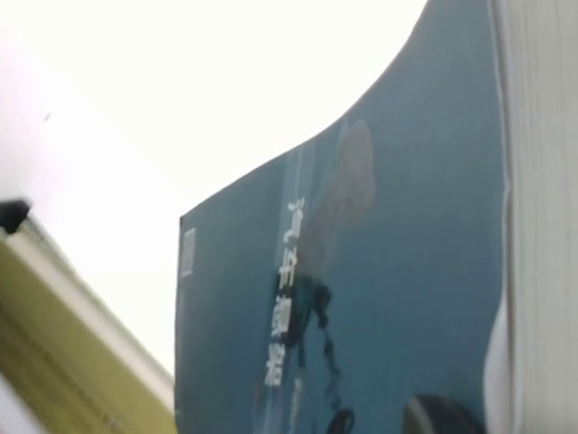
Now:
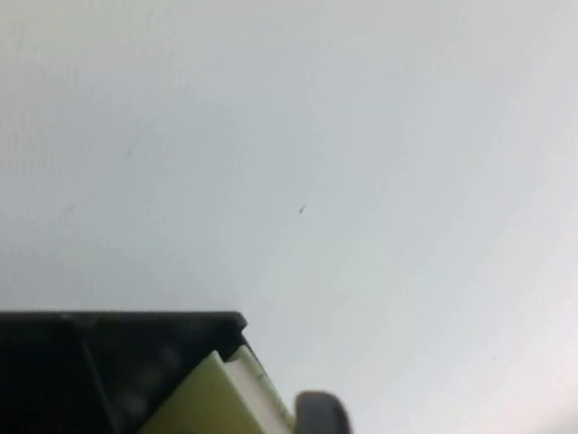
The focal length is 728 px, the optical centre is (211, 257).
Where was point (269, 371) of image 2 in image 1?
[58, 241]
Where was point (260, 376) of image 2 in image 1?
[40, 240]
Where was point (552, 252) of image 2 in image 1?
[258, 122]
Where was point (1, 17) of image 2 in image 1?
out of view
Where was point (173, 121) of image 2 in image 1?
out of view
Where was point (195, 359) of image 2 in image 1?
out of view
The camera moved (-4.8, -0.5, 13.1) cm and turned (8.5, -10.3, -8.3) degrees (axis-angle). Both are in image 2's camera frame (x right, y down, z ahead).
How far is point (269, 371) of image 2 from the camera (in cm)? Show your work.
Same point in image 1: (58, 241)
Lens distortion: small
Without the rotation = (58, 241) rotated by (-8.5, 10.3, 8.3) degrees = (186, 336)
Disparity in x = 186 - 269 = -83 px
Pixels from centre = 186 - 211 = -25 px
Depth = (focal length * move right - pixels from centre * move ahead) / disparity = (728 * (-4.8) - (-25) * 13.1) / (-83) = (-3494.4 - (-327.5)) / (-83) = -3166.9 / (-83) = 38.2 cm
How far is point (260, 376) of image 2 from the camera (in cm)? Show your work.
Same point in image 1: (40, 240)
Lens distortion: small
Without the rotation = (40, 240) rotated by (-8.5, 10.3, 8.3) degrees = (169, 333)
Disparity in x = 169 - 260 = -91 px
Pixels from centre = 169 - 211 = -42 px
Depth = (focal length * move right - pixels from centre * move ahead) / disparity = (728 * (-4.8) - (-42) * 13.1) / (-91) = (-3494.4 - (-550.2)) / (-91) = -2944.2 / (-91) = 32.4 cm
